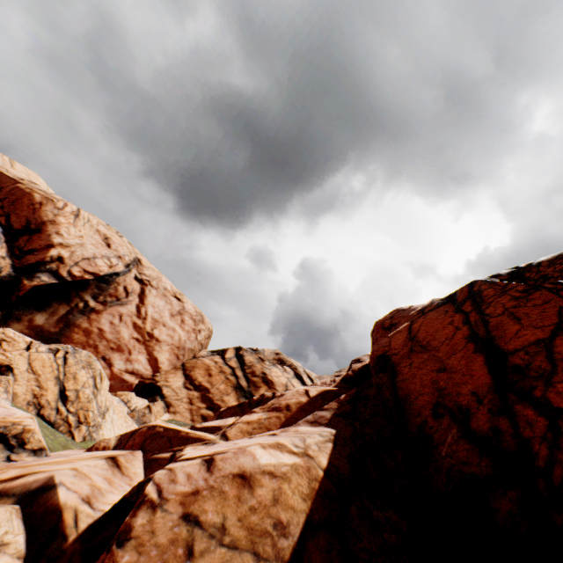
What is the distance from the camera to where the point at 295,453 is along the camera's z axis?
7.69 meters

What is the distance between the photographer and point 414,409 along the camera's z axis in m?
11.2

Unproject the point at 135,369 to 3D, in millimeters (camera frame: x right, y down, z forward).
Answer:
(-16178, 9765, 31094)

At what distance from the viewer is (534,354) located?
362 inches

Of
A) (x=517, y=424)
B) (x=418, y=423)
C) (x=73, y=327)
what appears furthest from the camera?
(x=73, y=327)

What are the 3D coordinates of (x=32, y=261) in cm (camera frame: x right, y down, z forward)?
(-2223, -176, 2509)

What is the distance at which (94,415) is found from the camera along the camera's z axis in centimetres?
1758

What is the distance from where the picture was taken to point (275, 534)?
19.0 ft

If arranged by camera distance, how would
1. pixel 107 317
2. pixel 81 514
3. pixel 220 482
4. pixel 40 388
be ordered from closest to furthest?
pixel 220 482
pixel 81 514
pixel 40 388
pixel 107 317

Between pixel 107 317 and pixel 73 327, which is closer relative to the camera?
pixel 73 327

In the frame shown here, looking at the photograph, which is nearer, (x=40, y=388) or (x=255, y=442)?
(x=255, y=442)

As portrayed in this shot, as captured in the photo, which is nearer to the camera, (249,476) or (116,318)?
(249,476)

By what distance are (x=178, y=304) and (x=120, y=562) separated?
3524 centimetres

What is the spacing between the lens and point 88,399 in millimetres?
17984

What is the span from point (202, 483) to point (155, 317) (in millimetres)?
31537

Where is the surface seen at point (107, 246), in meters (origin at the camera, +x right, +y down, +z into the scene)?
(-19.13, -3.83, 31.00)

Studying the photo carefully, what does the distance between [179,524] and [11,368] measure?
16.7 m

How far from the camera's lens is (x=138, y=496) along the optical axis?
6.78 meters

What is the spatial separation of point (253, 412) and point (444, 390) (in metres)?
8.90

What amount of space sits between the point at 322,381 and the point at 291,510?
28855mm

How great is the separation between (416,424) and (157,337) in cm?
3072

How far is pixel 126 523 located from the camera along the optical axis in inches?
207

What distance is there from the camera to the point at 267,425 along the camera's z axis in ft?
42.3
